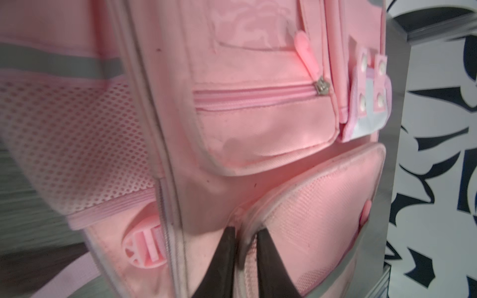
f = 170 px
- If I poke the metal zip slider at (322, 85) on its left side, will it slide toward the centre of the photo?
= no
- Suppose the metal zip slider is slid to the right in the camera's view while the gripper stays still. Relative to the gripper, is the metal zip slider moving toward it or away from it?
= away from it
